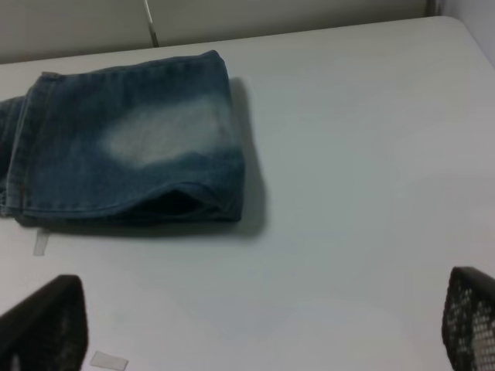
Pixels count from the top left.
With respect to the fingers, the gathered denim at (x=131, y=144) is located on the left.
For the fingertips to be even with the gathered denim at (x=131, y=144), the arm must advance 38 centimeters.
